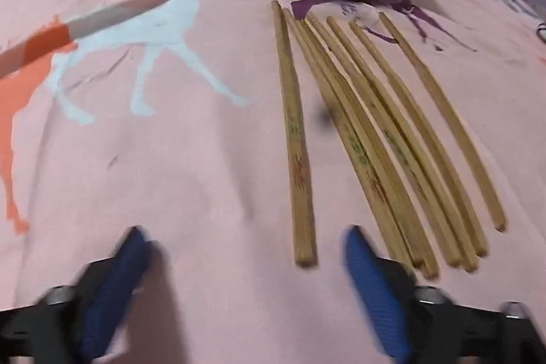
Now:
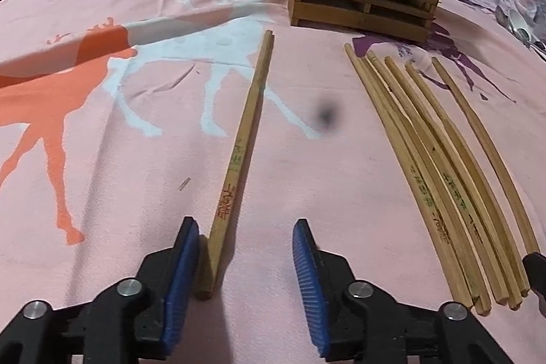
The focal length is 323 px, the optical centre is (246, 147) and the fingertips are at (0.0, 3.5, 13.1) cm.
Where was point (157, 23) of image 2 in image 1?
[97, 14]
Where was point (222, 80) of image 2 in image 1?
[155, 60]
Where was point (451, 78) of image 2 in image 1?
[399, 32]
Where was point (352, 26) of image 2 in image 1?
out of view
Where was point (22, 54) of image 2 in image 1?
out of view
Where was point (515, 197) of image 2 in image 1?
[470, 149]
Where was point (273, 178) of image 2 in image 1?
[199, 148]
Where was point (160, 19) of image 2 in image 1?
[100, 9]
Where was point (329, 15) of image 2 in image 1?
out of view
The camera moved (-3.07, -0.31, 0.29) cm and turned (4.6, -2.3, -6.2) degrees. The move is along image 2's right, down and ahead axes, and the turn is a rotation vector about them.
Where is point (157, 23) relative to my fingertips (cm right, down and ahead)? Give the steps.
In image 1: (97, 14)
Lens distortion: too large to triangulate
Depth ≈ 24.2 cm
Right of the camera ≈ -7.3 cm
Down from the camera ≈ -10.1 cm
Offset = (right, down, depth) - fingertips = (-7.3, -10.1, 24.2) - (0.0, 3.5, 13.1) = (-7.3, -13.6, 11.1) cm
Between the fingers? no
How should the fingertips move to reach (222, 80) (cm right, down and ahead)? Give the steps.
In image 1: (155, 60)
Lens distortion: too large to triangulate
Depth ≈ 20.4 cm
Right of the camera = (x - centre x) · depth / focal length = (222 - 246) · 20.4 / 323 = -1.5 cm
Down from the camera = (y - centre y) · depth / focal length = (80 - 147) · 20.4 / 323 = -4.2 cm
Offset = (right, down, depth) - fingertips = (-1.5, -4.2, 20.4) - (0.0, 3.5, 13.1) = (-1.5, -7.7, 7.3) cm
Between the fingers? no
